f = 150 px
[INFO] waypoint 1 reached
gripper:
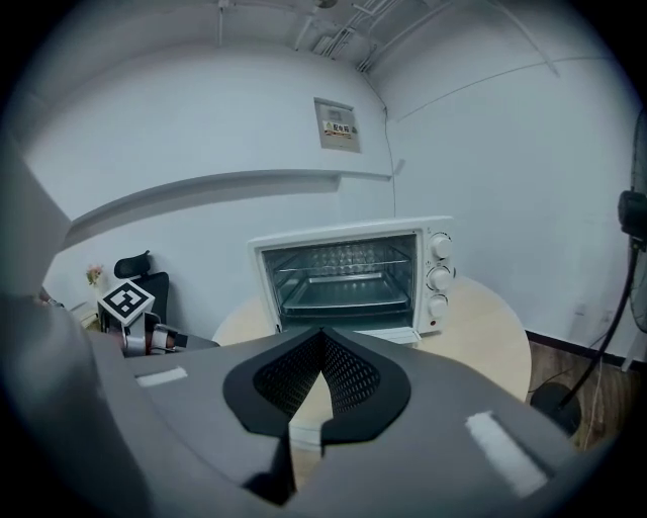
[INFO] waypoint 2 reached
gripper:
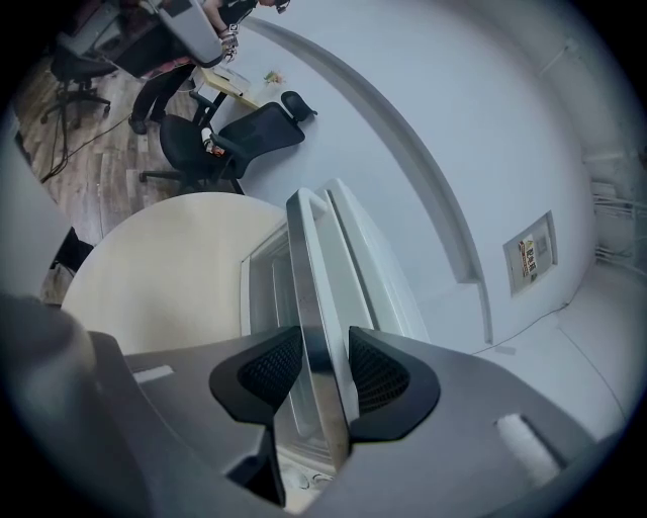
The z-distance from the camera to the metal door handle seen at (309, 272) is 0.114 meters.
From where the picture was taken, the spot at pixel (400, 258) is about 0.997 meters away.
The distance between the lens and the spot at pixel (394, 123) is 0.770 meters.
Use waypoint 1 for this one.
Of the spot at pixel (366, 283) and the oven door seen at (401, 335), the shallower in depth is the oven door seen at (401, 335).
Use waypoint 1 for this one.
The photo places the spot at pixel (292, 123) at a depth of 0.962 meters.
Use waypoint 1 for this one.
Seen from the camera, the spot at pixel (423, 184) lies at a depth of 1.196 meters.
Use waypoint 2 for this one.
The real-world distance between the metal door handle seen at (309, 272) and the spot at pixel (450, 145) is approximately 1.063 meters.
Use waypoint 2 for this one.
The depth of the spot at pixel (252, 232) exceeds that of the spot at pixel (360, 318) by 0.261 meters.
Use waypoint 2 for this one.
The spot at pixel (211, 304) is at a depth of 0.230 meters.
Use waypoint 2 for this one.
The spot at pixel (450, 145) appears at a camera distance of 0.596 meters.
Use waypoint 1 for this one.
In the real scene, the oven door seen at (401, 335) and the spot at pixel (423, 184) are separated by 1.431 meters, point to point.
